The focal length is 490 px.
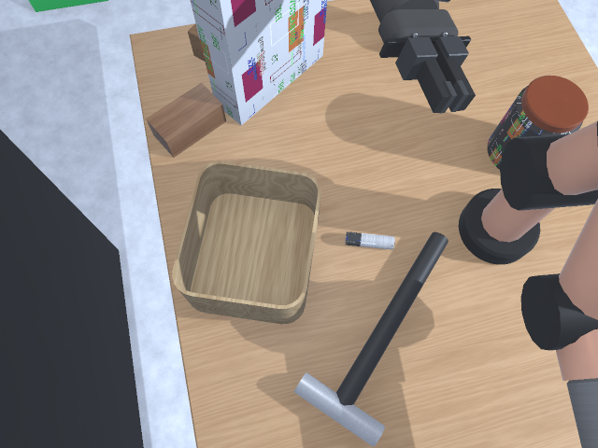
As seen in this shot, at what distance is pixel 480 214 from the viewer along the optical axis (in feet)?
2.150

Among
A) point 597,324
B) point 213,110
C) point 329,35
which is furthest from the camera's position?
point 329,35

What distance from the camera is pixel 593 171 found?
42.2cm

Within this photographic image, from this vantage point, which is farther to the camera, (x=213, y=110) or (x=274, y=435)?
(x=213, y=110)

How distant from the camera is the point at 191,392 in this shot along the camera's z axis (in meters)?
0.600

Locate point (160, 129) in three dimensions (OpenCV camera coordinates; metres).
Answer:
(-0.192, -0.131, 0.691)

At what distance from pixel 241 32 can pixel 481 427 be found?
554 millimetres

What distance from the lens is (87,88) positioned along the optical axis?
71.98 inches

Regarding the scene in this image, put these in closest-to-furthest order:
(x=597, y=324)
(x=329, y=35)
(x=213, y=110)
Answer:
(x=597, y=324)
(x=213, y=110)
(x=329, y=35)

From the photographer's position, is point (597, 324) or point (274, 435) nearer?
point (597, 324)

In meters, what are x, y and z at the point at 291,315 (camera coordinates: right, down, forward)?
(-0.008, 0.111, 0.596)

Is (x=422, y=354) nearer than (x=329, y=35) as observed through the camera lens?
Yes

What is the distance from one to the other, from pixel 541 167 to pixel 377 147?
0.284 meters

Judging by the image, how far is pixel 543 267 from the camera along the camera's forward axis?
66.4 centimetres

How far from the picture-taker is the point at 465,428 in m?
0.586

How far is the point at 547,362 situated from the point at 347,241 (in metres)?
0.296

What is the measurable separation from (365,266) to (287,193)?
145mm

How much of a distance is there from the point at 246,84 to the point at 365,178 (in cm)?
21.3

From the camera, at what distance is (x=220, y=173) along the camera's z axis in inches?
25.30

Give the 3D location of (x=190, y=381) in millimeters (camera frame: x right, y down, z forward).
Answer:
(-132, 191, 605)

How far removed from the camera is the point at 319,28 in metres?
0.728

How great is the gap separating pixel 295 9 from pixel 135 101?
131.1cm

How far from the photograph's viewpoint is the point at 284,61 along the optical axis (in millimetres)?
714
